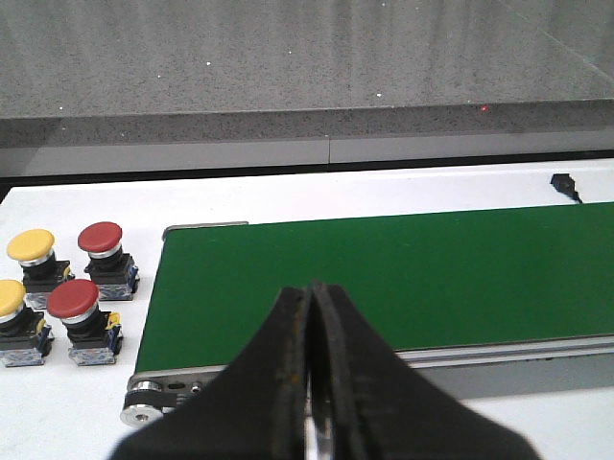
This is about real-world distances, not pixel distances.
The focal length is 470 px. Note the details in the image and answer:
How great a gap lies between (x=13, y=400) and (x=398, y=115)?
0.488 meters

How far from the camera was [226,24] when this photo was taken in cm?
82.3

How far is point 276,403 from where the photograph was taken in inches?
2.60

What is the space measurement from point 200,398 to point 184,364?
282 mm

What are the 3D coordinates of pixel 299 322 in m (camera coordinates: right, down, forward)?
(-0.002, 0.023, 0.096)

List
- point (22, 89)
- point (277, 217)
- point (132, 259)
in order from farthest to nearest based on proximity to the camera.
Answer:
point (22, 89), point (277, 217), point (132, 259)

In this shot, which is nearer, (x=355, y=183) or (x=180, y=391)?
(x=180, y=391)

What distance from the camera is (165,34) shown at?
778mm

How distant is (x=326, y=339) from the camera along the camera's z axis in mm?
91

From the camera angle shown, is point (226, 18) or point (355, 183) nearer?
point (355, 183)

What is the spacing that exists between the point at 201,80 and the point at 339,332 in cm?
59.9

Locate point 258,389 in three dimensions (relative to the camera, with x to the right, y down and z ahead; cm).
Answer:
(-0.7, 2.7, 7.0)

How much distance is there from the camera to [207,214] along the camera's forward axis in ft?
1.855

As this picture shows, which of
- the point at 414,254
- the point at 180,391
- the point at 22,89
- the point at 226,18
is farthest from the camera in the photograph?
the point at 226,18

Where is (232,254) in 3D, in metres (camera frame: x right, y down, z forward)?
(-0.066, 0.040, 0.414)

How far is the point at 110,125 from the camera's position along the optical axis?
57.0cm

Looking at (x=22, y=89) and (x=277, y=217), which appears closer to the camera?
(x=277, y=217)

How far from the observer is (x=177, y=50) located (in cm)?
72.3

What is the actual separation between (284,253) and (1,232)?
0.352 metres

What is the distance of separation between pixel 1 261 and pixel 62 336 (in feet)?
0.471

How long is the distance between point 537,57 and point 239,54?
440mm

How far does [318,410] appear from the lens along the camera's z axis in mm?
109

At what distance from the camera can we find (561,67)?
665 mm
